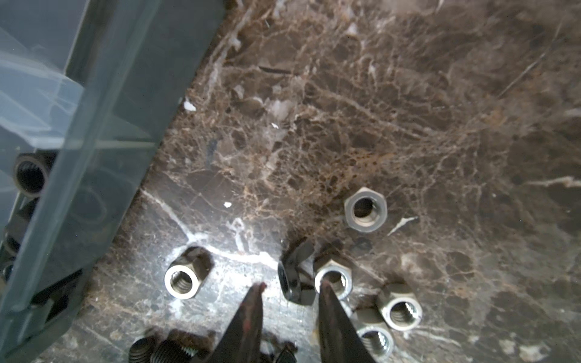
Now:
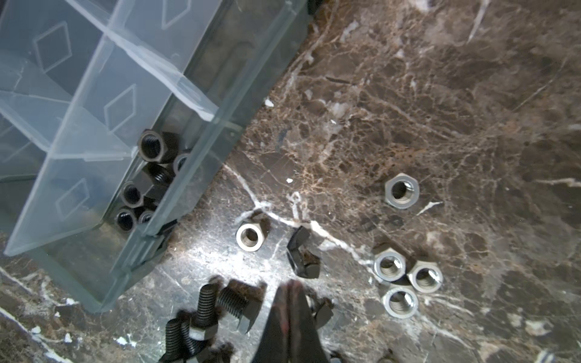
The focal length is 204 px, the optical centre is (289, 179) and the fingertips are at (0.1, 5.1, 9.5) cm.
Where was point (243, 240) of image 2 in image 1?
[175, 285]
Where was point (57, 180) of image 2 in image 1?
out of view
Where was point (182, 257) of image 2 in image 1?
[107, 309]
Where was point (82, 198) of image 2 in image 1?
out of view
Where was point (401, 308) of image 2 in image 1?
[374, 350]
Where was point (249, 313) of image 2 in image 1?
out of view
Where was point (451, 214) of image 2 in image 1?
[428, 230]
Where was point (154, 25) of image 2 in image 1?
out of view
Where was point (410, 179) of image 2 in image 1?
[374, 194]
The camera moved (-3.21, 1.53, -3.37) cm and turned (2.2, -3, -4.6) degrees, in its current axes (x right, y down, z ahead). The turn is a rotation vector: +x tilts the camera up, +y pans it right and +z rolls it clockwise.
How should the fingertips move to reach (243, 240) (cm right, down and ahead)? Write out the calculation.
Match in image 1: (175, 285)
Lens distortion: small
With the camera's turn undone = (175, 285) rotated by (-2.2, 3, 4.6) degrees = (178, 283)
Parallax in x = 178 - 243 = -65 px
Pixels from centre = 178 - 289 = -111 px
Depth = (focal length × move right - pixels from centre × move ahead) / parallax = (204 × (-3.21) - (-111) × (-3.37)) / (-65) = (-654.84 - 374.07) / (-65) = -1028.91 / (-65) = 15.8 cm
Right of the camera ≈ -3.6 cm
Down from the camera ≈ 4.4 cm
Offset = (right, down, depth) - fingertips = (-3.6, 4.4, 15.8) - (0.1, 5.1, 9.5) = (-3.7, -0.7, 6.3) cm
Would closing now pinch that exact spot? no
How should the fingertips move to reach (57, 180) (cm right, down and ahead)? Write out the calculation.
Match in image 1: out of view, so can't triangulate
Depth by eye ≈ 12.4 cm
Right of the camera = (x - centre x) × depth / focal length = (57 - 289) × 12.4 / 204 = -14.1 cm
Down from the camera = (y - centre y) × depth / focal length = (180 - 179) × 12.4 / 204 = 0.1 cm
Offset = (right, down, depth) - fingertips = (-14.1, 0.1, 12.4) - (0.1, 5.1, 9.5) = (-14.2, -5.0, 2.9) cm
Would closing now pinch that exact spot? no
